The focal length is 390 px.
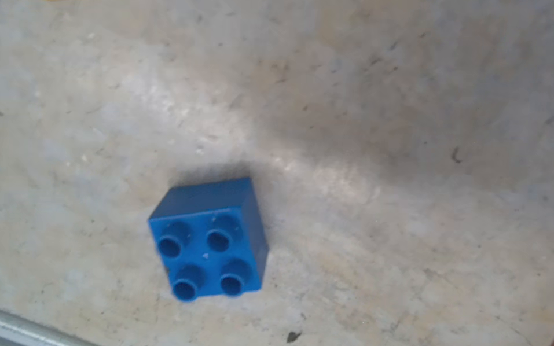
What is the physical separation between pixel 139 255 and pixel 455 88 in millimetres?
131

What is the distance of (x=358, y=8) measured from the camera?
11.0 centimetres

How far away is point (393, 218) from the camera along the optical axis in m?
0.14

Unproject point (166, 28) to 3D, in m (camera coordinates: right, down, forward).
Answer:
(-0.034, -0.042, 0.120)

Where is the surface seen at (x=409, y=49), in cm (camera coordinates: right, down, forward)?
(4.1, -3.5, 11.3)

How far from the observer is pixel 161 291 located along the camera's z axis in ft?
0.55

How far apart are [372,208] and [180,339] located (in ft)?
0.34

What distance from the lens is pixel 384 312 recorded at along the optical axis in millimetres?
159

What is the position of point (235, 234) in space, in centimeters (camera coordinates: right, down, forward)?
(-1.2, 1.7, 12.4)

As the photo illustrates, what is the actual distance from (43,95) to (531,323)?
19.8 centimetres

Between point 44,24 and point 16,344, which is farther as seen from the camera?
point 16,344

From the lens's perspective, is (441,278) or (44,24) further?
(441,278)

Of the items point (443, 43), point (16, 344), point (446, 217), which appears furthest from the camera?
point (16, 344)

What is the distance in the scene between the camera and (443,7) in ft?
0.35

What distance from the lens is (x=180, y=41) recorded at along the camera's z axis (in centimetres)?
12.1

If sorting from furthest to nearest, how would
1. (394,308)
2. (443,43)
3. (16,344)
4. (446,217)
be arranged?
(16,344) > (394,308) > (446,217) > (443,43)

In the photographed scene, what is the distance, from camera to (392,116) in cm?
12.3

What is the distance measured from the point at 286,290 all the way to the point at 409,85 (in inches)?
3.51

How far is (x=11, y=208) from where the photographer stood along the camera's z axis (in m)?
0.16

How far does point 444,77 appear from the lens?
0.379 feet

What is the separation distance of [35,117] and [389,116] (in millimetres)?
122

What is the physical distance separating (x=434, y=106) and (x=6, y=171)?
0.508 feet

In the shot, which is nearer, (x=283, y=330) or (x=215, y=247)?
(x=215, y=247)
